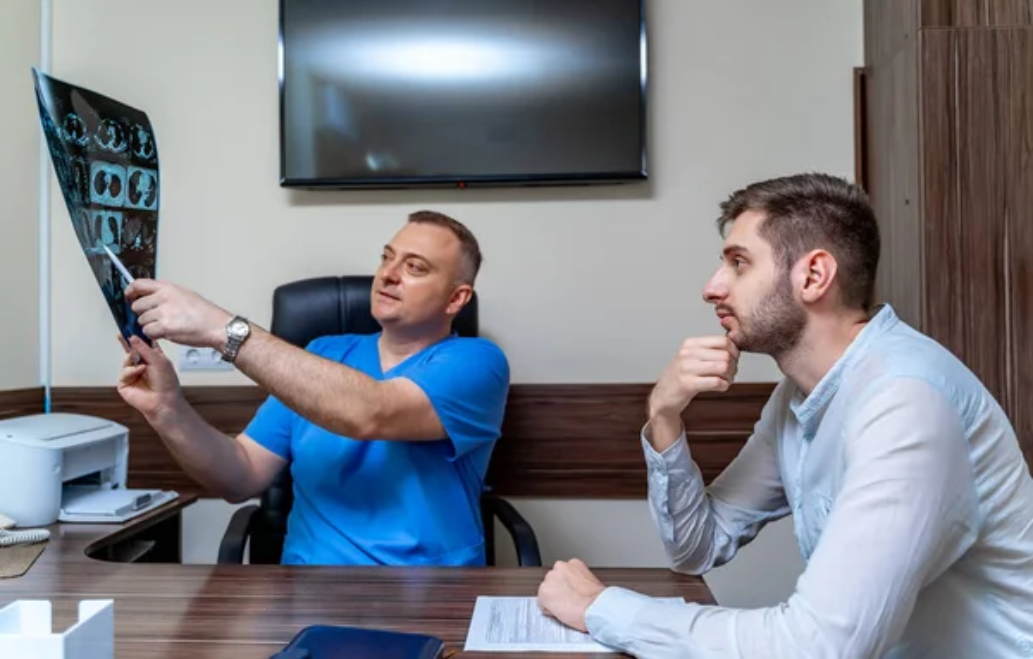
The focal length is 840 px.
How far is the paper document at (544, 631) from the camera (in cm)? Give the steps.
Edges: (464, 648), (614, 649)
True size ≈ 20.0 cm
Size in pixels = √((614 − 464)² + (649 − 648)²) = 150 px
Depth = focal length × true size / size in pixels = 840 × 20.0 / 150 = 112.0 cm
